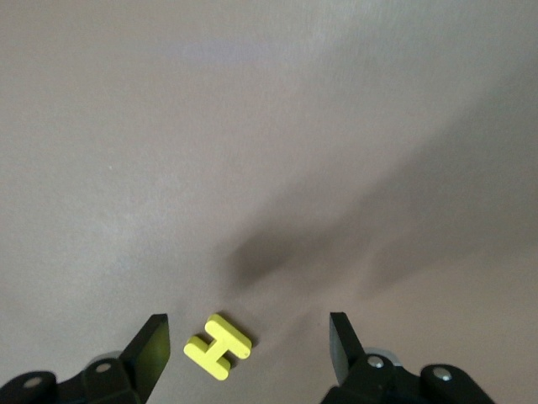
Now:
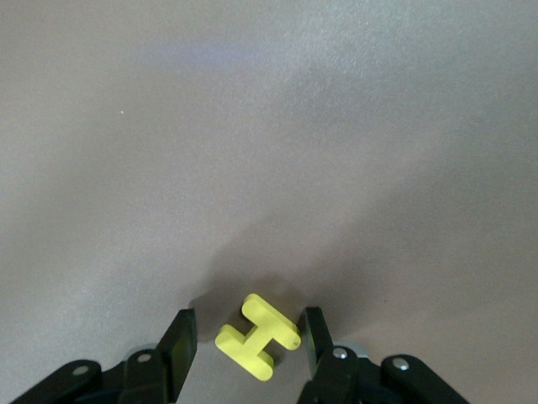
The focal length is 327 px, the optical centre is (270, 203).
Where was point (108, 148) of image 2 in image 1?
[98, 195]
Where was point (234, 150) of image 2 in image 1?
[201, 202]
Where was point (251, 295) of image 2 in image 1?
[213, 316]
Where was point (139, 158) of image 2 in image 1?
[124, 204]
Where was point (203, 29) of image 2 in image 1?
[177, 103]
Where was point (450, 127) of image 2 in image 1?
[375, 193]
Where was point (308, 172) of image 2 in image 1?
[260, 222]
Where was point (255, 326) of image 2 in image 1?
[214, 340]
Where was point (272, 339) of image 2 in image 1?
[228, 350]
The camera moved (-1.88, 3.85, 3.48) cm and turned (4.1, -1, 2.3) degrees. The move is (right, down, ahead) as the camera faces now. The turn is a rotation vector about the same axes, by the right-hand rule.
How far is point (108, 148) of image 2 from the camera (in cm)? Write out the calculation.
In image 1: (98, 195)
Lens distortion: small
Corrected for the turn = (98, 195) rotated by (-4.1, 1, -2.3) degrees = (105, 225)
Parallax in y = 225 − 148 = 77 px
Pixels from centre = 225 − 203 = 22 px
Depth = (focal length × move down − pixels from centre × move ahead) ÷ parallax = (327 × 3.85 − 22 × 3.48) ÷ 77 = (1258.95 − 76.56) ÷ 77 = 1182.39 ÷ 77 = 15.4 cm
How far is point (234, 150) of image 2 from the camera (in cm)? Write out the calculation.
In image 1: (201, 202)
Lens distortion: small
Corrected for the turn = (201, 202) rotated by (-4.1, 1, -2.3) degrees = (207, 228)
Parallax in y = 228 − 150 = 78 px
Pixels from centre = 228 − 203 = 25 px
Depth = (focal length × move down − pixels from centre × move ahead) ÷ parallax = (327 × 3.85 − 25 × 3.48) ÷ 78 = (1258.95 − 87) ÷ 78 = 1171.95 ÷ 78 = 15.0 cm
